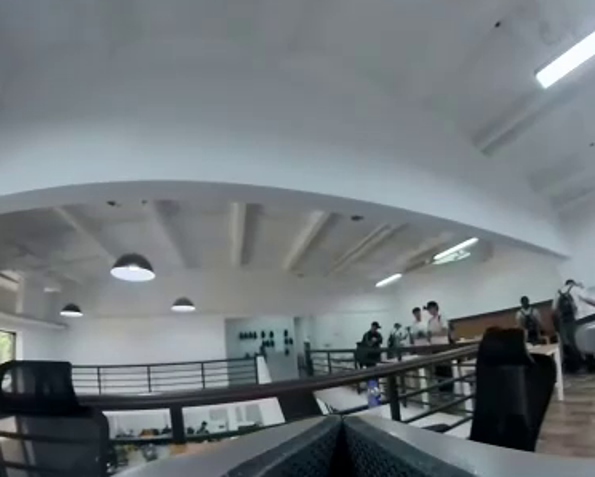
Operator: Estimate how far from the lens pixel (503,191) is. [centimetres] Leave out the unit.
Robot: 263.6
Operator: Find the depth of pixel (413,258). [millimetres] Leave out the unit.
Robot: 5682
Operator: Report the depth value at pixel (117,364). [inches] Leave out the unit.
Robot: 200.8
